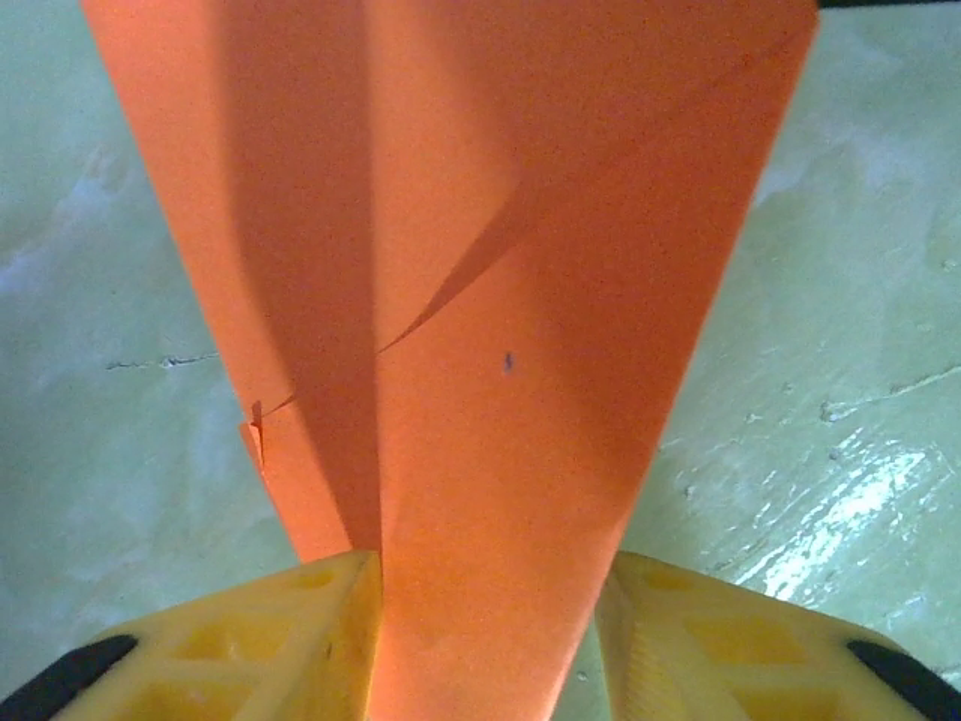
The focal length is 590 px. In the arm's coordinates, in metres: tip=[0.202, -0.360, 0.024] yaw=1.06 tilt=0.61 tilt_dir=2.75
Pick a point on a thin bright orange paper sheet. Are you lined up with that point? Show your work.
Thin bright orange paper sheet: at (455, 218)
Going straight down, the gripper lands at: (487, 544)
Gap right in the image ~ -0.006 m
Gap up in the image ~ 0.053 m
Image right, in the arm's axes = (cos(yaw), sin(yaw)) = (cos(1.06), sin(1.06)) = (0.489, 0.872)
Image up, in the arm's axes = (-sin(yaw), cos(yaw)) = (-0.872, 0.489)
Move = gap right * image right + gap up * image up = -0.006 * (0.489, 0.872) + 0.053 * (-0.872, 0.489) = (-0.049, 0.021) m
Goal = tip + move = (0.202, -0.360) + (-0.049, 0.021) = (0.153, -0.339) m
Distance to move = sqrt((-0.049)**2 + 0.021**2) = 0.053 m
Lined up (within 0.02 m)? 0.053 >= 0.02, so no
